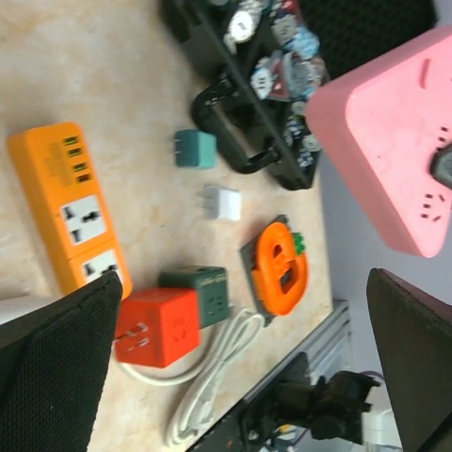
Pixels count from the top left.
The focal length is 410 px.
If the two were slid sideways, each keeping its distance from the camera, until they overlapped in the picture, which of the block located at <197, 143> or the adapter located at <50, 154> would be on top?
The adapter
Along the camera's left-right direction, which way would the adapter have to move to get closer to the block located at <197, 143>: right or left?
Right
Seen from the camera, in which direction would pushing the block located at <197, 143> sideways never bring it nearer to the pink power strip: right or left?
Left
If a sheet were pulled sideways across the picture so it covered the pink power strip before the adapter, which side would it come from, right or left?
Right
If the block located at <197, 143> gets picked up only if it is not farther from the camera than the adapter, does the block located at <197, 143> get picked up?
No
